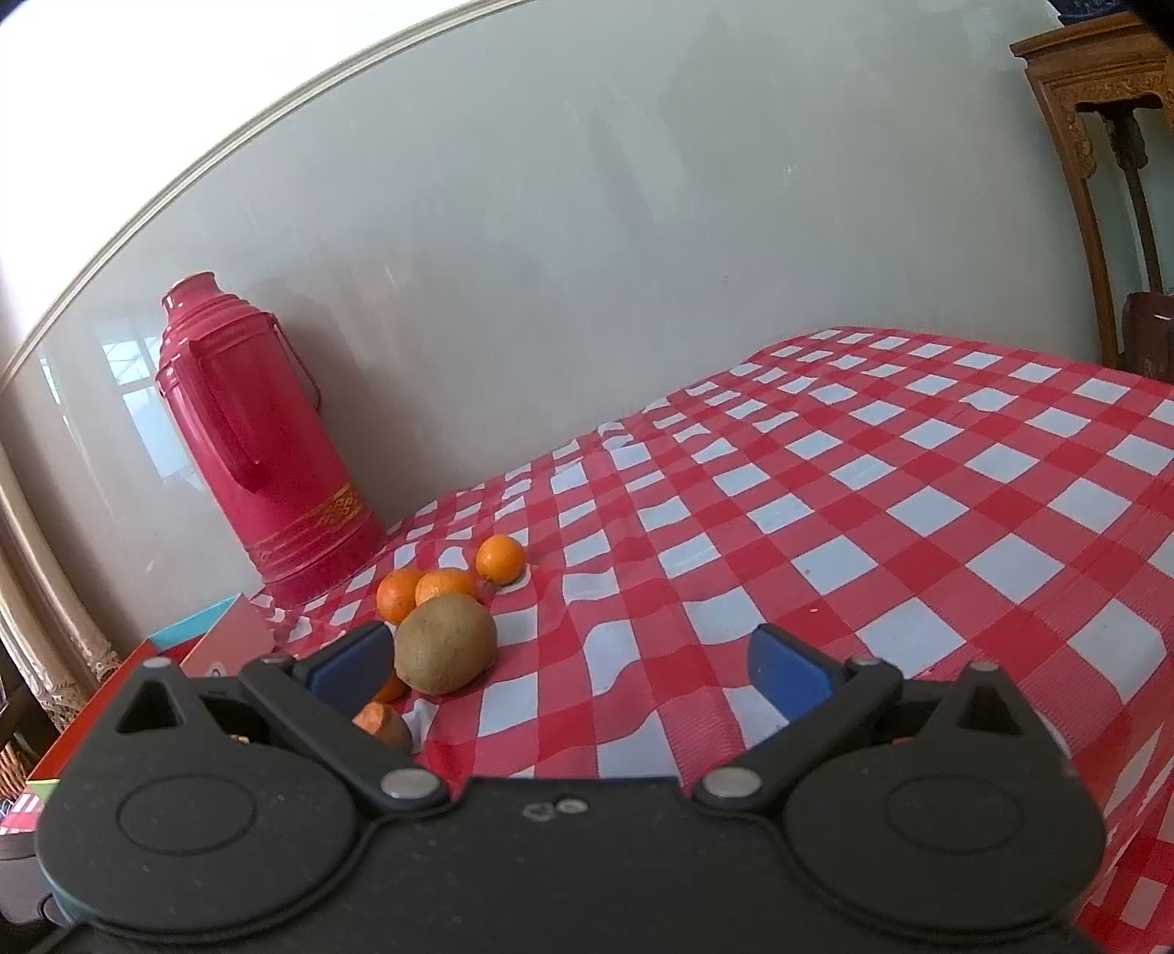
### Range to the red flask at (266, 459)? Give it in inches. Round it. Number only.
18

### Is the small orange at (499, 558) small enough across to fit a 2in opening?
Yes

